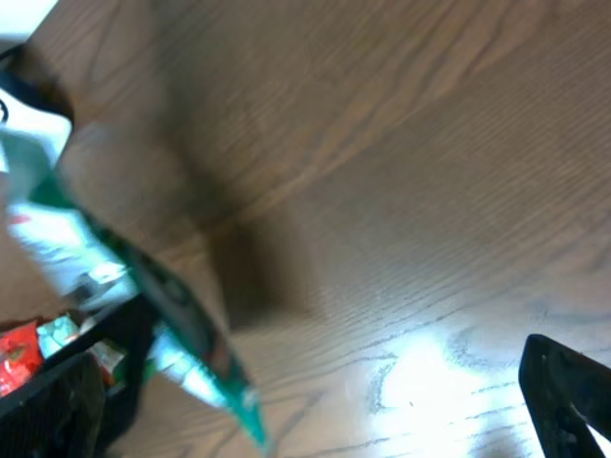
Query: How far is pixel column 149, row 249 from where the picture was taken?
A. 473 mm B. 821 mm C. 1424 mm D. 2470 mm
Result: A
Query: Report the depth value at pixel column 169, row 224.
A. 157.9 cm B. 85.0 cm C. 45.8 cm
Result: C
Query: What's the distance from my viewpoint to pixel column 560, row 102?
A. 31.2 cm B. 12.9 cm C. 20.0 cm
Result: A
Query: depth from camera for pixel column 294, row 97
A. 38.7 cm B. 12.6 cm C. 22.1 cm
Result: A
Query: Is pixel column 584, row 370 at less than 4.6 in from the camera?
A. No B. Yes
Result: B
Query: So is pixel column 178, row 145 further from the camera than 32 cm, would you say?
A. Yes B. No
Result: A
